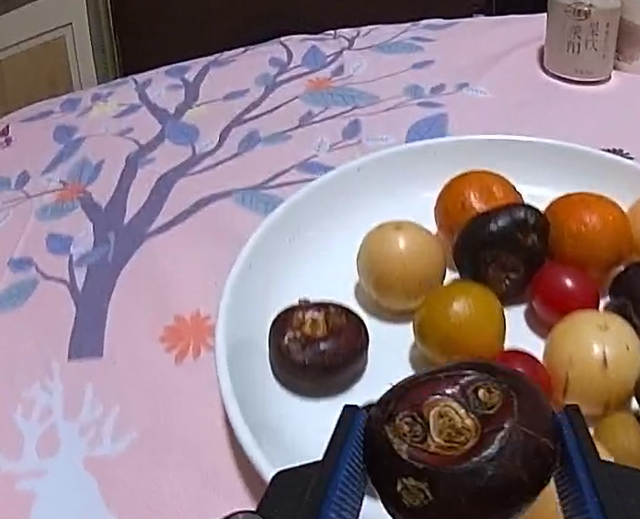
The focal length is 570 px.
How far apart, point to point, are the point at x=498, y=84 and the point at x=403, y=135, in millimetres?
117

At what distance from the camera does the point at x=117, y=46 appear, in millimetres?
1145

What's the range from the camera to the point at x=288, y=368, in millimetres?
222

